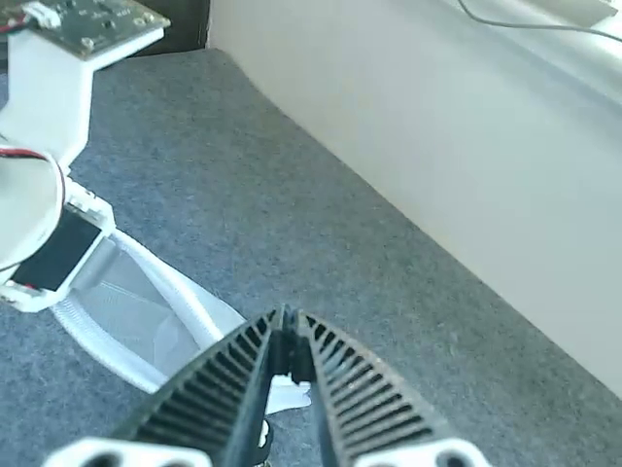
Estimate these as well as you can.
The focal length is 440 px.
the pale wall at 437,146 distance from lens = 49.7cm
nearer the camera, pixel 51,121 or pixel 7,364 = pixel 51,121
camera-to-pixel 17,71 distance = 14.8cm
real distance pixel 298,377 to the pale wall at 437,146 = 42.8cm
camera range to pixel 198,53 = 71.1cm
